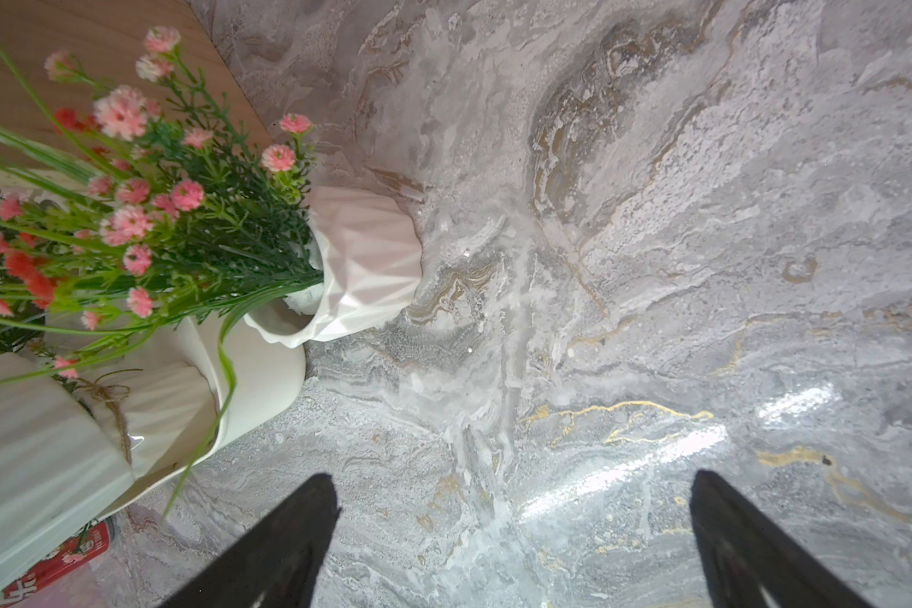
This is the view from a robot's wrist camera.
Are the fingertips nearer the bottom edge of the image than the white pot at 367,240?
Yes

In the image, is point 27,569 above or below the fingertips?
Below

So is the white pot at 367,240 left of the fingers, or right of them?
Left

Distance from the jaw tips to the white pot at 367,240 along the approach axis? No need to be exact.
14 centimeters

